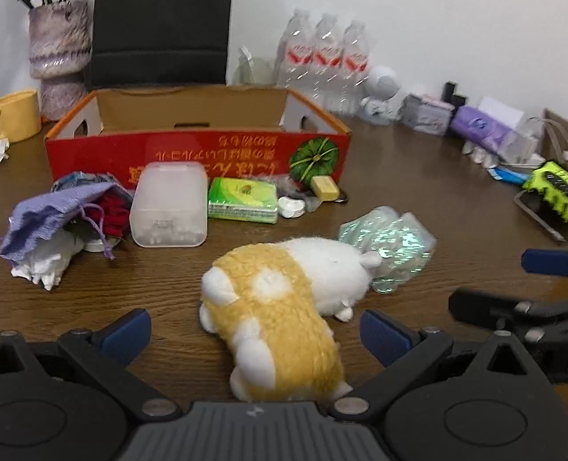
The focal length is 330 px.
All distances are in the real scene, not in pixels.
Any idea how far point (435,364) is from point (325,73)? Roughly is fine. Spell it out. sixty-seven centimetres
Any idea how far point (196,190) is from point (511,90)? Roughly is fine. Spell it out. one hundred two centimetres
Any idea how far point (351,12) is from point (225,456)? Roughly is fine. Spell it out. seventy-nine centimetres
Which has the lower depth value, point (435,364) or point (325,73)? point (435,364)
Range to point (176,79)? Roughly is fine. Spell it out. fifty-three centimetres
